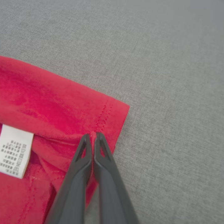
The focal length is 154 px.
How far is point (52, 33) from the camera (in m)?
0.163
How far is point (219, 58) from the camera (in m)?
0.151
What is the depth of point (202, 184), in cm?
10.3
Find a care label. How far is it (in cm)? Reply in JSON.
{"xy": [10, 150], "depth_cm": 10.5}
